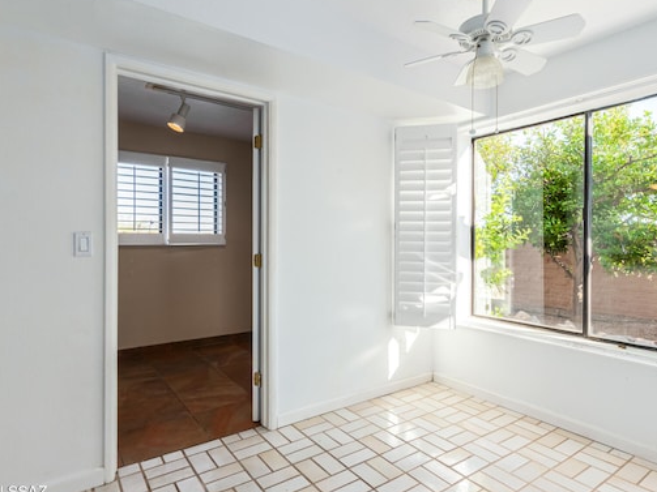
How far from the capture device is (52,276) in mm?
1988

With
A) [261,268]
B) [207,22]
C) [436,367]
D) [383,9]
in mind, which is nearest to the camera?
[207,22]

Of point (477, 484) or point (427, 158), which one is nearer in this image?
point (477, 484)

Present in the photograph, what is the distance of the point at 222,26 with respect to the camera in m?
1.83

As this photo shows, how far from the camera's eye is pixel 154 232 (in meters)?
4.28

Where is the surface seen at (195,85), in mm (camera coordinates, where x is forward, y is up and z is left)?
(2350, 924, 758)

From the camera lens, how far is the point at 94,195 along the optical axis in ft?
6.83

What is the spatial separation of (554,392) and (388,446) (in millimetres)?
1187

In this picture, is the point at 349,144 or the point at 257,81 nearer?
the point at 257,81

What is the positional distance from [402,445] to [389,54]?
2349 mm

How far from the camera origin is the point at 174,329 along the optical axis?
4.46 meters

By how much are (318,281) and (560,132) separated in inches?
78.8

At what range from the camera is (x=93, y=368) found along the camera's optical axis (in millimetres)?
2095

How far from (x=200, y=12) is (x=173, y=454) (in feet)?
7.57

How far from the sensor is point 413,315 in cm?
310

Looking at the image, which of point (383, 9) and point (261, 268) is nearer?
point (383, 9)

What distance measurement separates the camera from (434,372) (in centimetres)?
349

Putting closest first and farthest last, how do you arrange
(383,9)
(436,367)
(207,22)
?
(207,22), (383,9), (436,367)

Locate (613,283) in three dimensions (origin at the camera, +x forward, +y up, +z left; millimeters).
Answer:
(2441, -239, -1798)

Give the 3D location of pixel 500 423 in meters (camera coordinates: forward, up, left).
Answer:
(2.67, -1.19, -1.16)

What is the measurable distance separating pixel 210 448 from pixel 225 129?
3.13 metres

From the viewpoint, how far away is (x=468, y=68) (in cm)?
184

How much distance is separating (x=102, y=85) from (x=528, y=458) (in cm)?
302
